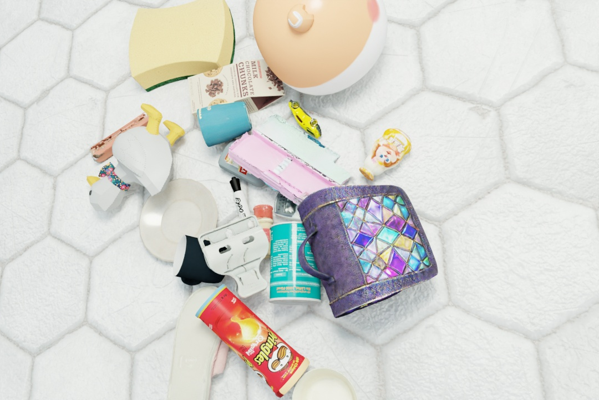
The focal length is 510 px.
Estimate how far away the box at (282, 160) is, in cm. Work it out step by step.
Opposite edges: (258, 126), (343, 184)
Physical span parallel to the image plane ≈ 21.2 cm
Apparent span = √((343 − 258)² + (184 − 126)²) = 103 px
Distance = focal length × physical span ÷ apparent span = 510 × 21.2 ÷ 103 = 105.0 cm
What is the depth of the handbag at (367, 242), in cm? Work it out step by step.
Opposite edges: (301, 266), (418, 216)
Physical span parallel to the image plane ≈ 22.1 cm
Apparent span = √((418 − 301)² + (266 − 216)²) = 127 px
Distance = focal length × physical span ÷ apparent span = 510 × 22.1 ÷ 127 = 88.7 cm
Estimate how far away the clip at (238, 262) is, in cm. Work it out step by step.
Opposite edges: (225, 225), (255, 294)
Physical span parallel to the image plane ≈ 14.4 cm
Apparent span = √((255 − 225)² + (294 − 225)²) = 75 px
Distance = focal length × physical span ÷ apparent span = 510 × 14.4 ÷ 75 = 97.9 cm
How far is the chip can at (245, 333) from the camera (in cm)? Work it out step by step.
Opposite edges: (210, 296), (297, 382)
Physical span parallel to the image plane ≈ 22.6 cm
Apparent span = √((297 − 210)² + (382 − 296)²) = 122 px
Distance = focal length × physical span ÷ apparent span = 510 × 22.6 ÷ 122 = 94.5 cm
